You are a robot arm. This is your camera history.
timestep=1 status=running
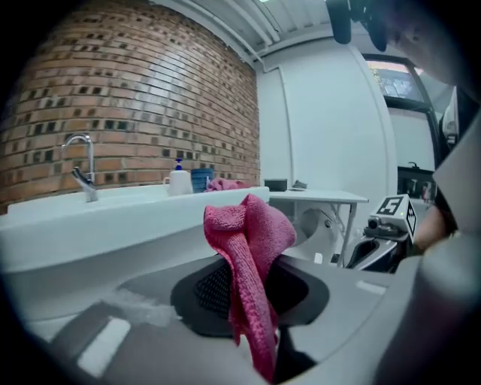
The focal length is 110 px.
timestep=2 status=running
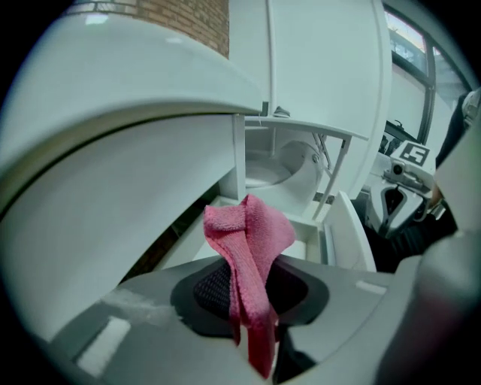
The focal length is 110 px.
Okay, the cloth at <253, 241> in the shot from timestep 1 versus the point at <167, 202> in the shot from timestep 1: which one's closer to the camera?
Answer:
cloth at <253, 241> in the shot from timestep 1
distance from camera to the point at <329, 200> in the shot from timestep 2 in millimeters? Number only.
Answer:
978
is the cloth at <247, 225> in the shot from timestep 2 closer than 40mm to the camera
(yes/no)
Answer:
no
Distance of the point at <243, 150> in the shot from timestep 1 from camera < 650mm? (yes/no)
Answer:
no
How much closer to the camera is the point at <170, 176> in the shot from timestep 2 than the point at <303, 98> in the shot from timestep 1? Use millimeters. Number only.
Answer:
824
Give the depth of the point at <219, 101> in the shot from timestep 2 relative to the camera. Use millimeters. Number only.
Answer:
72
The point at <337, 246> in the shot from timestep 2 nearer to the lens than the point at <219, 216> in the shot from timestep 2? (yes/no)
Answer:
no
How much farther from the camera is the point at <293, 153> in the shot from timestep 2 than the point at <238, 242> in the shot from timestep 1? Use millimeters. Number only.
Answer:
586
